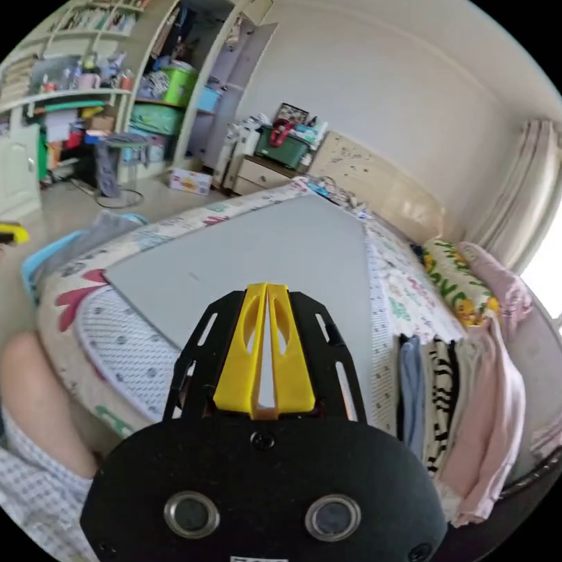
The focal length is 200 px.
<question>What depth does the camera see the surface at [106, 177] at (metres)? Leave out the unit.</question>
<answer>1.09</answer>
<question>Depth of the surface at [415, 146] from the viewer (metres)? Leave out the unit.</question>
<answer>1.74</answer>
<question>Given the surface at [251, 170] and the surface at [101, 194], return the one closer to the camera.</question>
<answer>surface at [101, 194]</answer>
<question>Where along the depth axis is the surface at [138, 199], counting from the camera (metres)? Leave out the unit.</question>
<answer>1.40</answer>
<question>Depth estimate for the surface at [154, 155], please. [metres] Leave out the unit.</question>
<answer>1.77</answer>
<question>Compute the norm of the vector from the surface at [101, 194] to the surface at [154, 155]. [metres] Leave out the unit.</question>
<answer>0.95</answer>
